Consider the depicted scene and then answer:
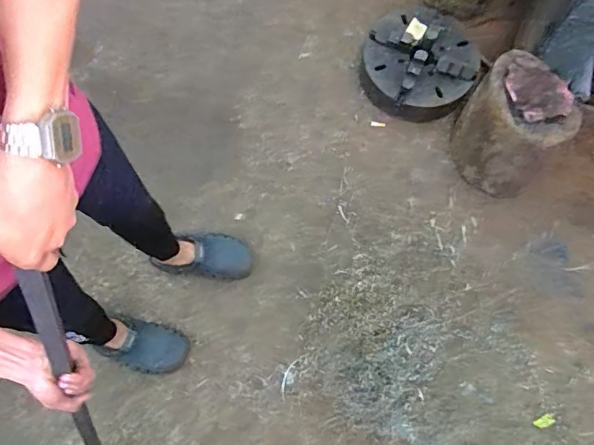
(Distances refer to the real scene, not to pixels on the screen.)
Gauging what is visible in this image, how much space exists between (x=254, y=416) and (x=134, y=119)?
0.917m

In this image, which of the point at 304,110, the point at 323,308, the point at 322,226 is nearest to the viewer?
the point at 323,308

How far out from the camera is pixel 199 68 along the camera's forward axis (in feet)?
4.956

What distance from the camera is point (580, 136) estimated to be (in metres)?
1.463

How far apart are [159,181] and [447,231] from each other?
0.828 meters

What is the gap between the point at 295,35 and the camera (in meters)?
1.559

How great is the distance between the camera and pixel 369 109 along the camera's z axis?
1487 mm

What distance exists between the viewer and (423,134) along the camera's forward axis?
1439 mm

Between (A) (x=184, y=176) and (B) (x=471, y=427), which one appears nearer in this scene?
(B) (x=471, y=427)

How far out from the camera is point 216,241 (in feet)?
4.310

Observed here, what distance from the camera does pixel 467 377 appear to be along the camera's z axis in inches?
48.80

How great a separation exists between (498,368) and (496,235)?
35.9 centimetres

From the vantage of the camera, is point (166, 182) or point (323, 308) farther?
point (166, 182)

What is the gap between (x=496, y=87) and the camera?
4.051 feet

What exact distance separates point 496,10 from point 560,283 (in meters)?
0.839

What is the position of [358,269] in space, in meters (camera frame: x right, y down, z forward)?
(0.162, 0.126, 1.281)

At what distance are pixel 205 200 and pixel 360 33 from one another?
0.720 metres

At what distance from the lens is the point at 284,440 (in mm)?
1177

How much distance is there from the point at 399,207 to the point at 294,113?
1.397 ft

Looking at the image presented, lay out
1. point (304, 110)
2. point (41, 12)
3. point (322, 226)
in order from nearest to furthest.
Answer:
point (41, 12) → point (322, 226) → point (304, 110)

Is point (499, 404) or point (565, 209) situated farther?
point (565, 209)

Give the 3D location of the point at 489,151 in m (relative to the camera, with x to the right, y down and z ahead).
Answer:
(0.516, -0.187, 1.321)

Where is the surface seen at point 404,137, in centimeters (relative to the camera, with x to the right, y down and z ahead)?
(31.7, -25.0, 145.4)
